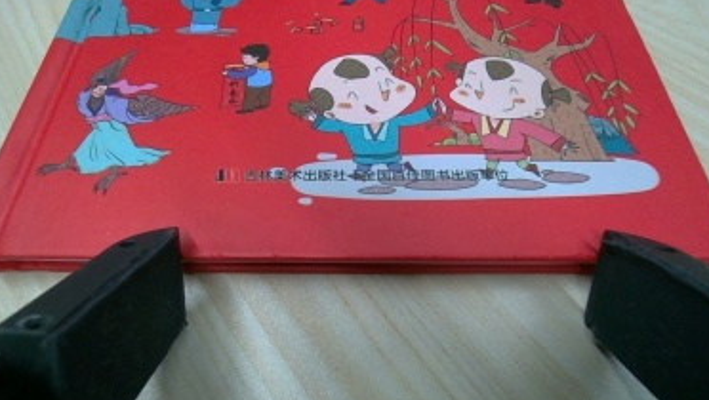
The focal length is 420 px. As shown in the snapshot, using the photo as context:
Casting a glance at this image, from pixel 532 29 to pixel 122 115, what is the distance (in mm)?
111

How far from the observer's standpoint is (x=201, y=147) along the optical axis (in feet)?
0.311

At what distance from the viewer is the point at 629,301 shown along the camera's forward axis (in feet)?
0.239

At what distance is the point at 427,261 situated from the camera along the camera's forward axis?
0.086m

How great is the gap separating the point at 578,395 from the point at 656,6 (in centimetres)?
13.8

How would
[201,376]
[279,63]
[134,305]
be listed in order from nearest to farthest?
[134,305] < [201,376] < [279,63]

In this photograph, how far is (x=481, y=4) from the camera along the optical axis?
0.408 feet

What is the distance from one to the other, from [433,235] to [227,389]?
2.13 inches

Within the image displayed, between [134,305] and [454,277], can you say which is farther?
[454,277]

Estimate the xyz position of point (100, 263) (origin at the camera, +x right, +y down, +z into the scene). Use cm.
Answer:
(-4.1, 1.0, 6.6)

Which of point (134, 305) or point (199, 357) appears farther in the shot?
point (199, 357)

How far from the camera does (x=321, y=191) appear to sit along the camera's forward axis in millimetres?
90

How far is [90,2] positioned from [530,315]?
0.151m

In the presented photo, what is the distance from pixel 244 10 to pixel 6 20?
0.088 meters

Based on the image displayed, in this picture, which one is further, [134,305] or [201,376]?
[201,376]

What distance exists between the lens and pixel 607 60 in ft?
0.366

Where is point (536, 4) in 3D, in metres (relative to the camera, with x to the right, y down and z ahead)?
(0.054, -0.058, 0.125)

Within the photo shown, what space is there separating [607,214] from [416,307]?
4.6cm

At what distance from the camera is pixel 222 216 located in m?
0.087

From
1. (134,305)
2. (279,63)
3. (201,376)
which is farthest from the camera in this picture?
(279,63)

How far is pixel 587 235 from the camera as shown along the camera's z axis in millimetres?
87

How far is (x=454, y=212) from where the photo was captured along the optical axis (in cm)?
8.8

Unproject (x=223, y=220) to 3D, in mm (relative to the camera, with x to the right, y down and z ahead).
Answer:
(-28, 4, 87)
